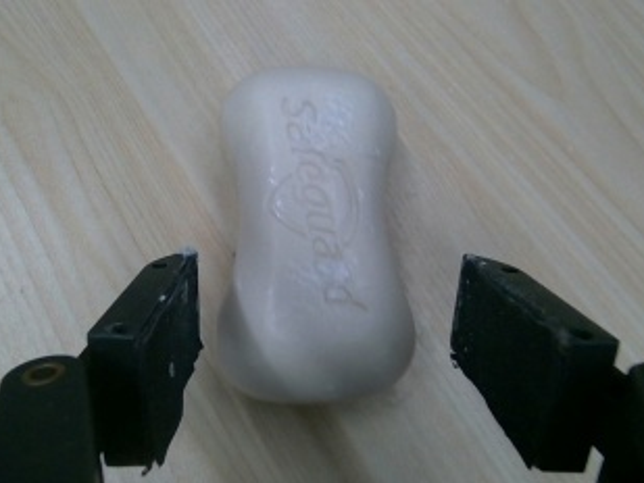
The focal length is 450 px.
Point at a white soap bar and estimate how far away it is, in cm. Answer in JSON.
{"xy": [315, 340], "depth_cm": 10.5}
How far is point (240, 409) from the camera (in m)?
0.130
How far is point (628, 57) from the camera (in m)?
0.173
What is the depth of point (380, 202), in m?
0.116
